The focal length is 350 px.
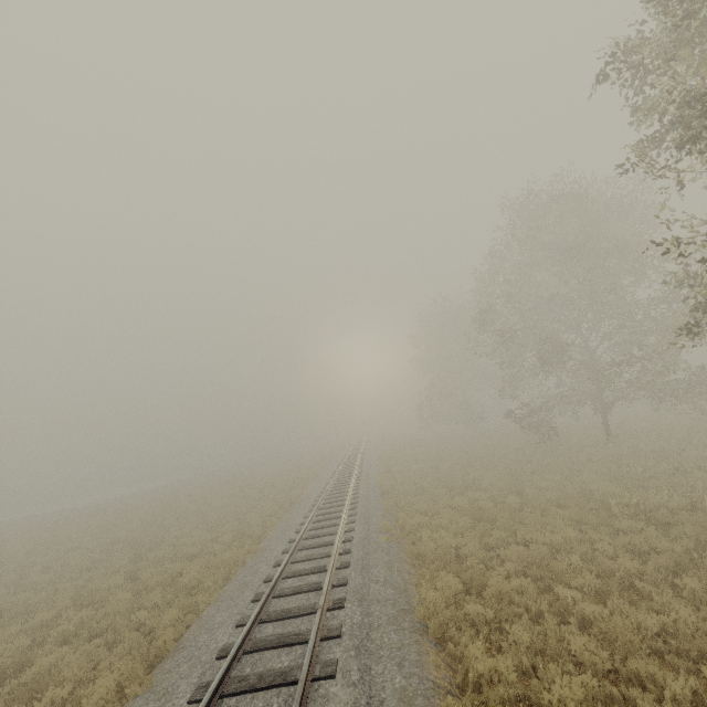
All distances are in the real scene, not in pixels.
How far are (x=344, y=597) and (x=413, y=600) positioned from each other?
5.37ft

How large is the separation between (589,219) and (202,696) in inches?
1037

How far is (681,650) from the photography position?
18.9 ft

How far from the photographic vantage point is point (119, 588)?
42.7 feet

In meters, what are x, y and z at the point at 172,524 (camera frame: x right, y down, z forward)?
(-11.66, 11.01, 22.81)

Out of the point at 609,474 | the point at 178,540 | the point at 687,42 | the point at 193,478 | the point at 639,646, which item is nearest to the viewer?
the point at 639,646

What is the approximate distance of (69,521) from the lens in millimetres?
30406

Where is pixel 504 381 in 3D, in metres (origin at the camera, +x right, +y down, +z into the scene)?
(12.10, 2.26, 28.38)

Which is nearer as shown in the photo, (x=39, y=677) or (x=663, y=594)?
(x=663, y=594)

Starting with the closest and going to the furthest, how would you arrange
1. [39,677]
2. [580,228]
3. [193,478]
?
[39,677]
[580,228]
[193,478]

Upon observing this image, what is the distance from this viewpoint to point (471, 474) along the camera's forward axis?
2009cm

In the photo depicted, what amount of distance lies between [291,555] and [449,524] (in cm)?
558

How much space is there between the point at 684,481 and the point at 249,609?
49.5 feet

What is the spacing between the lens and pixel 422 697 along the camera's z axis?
5.36 m

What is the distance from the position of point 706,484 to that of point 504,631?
11430 millimetres

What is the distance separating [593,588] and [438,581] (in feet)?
10.9

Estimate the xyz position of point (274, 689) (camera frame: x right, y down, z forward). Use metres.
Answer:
(-1.30, 5.56, 5.84)

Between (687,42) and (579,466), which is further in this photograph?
(579,466)

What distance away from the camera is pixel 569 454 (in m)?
21.6

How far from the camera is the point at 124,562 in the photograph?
52.2 ft

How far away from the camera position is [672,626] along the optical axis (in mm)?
6285

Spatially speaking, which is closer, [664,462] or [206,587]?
[206,587]
